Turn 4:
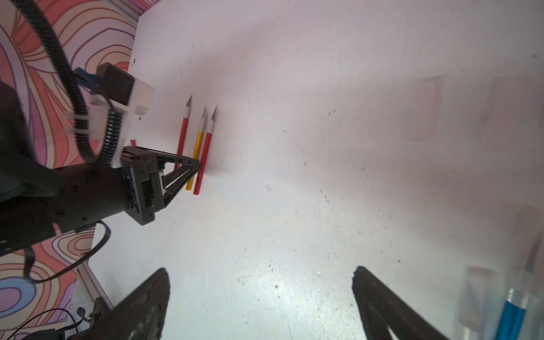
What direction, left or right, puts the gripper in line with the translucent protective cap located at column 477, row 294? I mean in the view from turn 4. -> right
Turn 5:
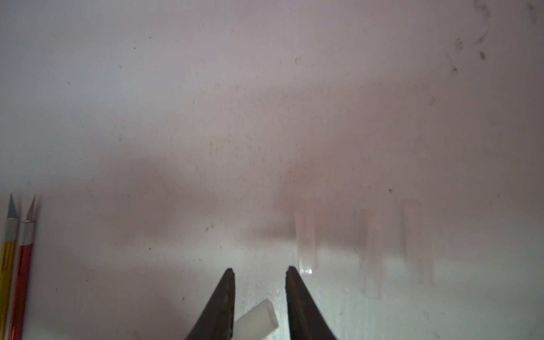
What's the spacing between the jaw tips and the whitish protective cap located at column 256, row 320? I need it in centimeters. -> 7
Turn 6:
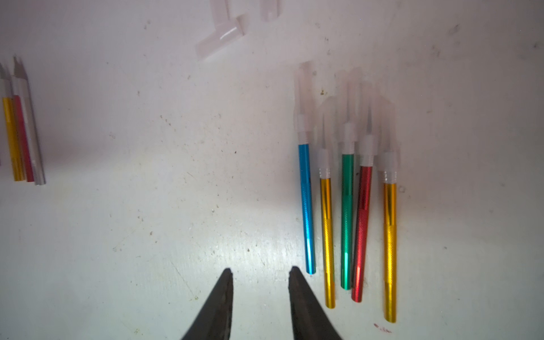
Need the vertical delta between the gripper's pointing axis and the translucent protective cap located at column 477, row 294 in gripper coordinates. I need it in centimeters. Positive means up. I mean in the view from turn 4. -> -4
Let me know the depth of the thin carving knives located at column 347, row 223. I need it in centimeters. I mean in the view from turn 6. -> 14
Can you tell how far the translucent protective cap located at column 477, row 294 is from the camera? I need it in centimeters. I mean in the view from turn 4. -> 13
